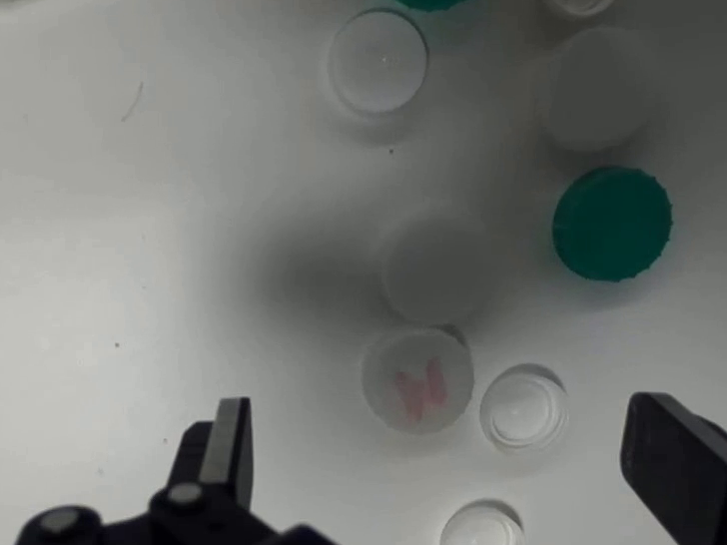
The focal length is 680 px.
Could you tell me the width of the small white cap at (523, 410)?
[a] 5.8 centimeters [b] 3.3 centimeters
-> b
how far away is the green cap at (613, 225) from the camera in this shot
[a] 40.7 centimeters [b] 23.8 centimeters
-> b
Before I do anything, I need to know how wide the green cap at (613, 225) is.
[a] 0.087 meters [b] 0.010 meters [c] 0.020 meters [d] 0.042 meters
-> d
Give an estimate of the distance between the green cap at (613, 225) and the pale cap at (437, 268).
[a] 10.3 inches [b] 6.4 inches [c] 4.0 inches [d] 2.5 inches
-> d
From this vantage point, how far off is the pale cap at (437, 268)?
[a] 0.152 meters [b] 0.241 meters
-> b
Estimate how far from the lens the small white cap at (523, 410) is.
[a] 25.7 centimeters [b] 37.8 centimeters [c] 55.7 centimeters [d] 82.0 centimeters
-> a
